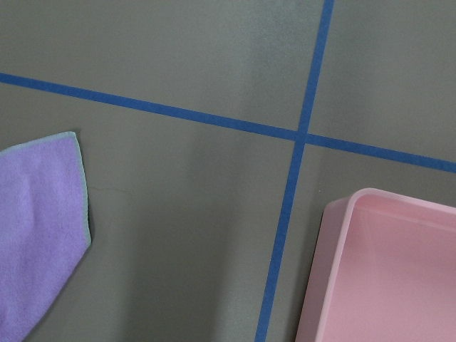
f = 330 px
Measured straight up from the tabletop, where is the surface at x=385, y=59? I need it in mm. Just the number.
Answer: 0
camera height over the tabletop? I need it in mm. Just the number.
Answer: 330
